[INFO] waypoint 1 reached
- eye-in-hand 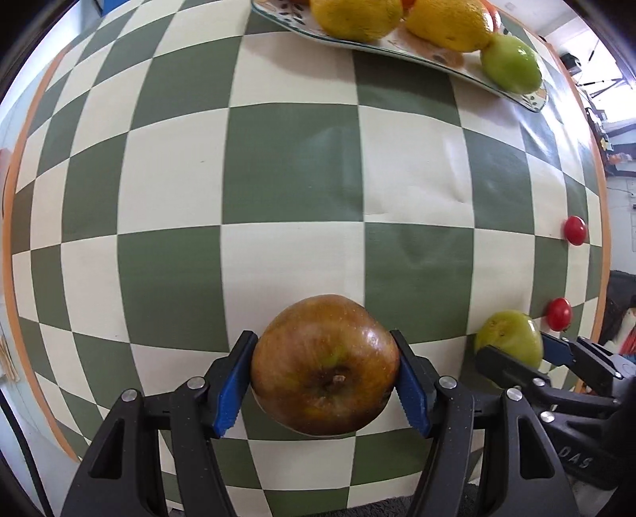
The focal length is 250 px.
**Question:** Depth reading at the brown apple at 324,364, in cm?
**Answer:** Approximately 8.1 cm

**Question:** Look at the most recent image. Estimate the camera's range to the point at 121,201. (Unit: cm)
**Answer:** Approximately 11.8 cm

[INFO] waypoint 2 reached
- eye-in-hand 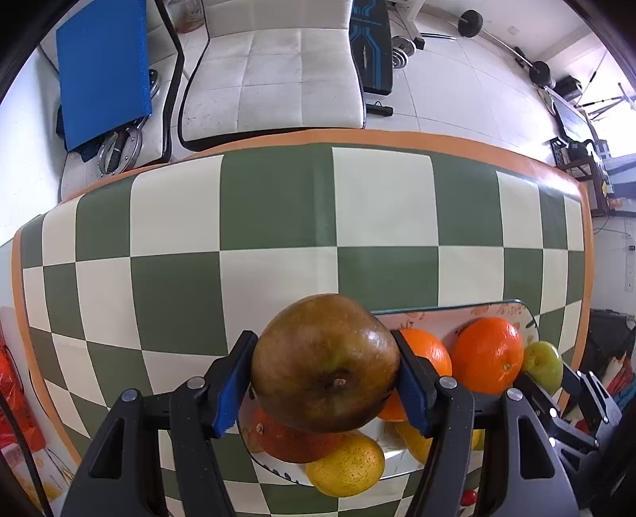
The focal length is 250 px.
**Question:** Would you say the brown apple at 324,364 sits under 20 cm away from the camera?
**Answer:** Yes

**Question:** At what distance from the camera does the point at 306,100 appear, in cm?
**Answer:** Approximately 44.4 cm

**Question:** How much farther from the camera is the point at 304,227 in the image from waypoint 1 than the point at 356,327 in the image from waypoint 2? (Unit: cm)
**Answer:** 4.3 cm

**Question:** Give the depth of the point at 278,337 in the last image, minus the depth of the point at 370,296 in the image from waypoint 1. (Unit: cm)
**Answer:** -5.2 cm

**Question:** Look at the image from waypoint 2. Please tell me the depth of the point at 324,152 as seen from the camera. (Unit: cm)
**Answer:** Approximately 16.1 cm

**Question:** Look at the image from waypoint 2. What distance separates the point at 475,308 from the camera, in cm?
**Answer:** Approximately 15.0 cm

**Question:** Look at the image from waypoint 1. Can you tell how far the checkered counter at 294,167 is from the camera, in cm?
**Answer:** Approximately 12.7 cm

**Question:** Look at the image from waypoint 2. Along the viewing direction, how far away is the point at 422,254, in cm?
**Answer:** Approximately 17.2 cm

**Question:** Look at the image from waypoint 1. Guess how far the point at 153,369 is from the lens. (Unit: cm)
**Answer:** Approximately 13.1 cm

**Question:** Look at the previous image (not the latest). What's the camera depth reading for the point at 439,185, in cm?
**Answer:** Approximately 13.5 cm

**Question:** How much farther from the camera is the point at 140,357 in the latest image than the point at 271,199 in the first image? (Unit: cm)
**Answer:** 2.6 cm

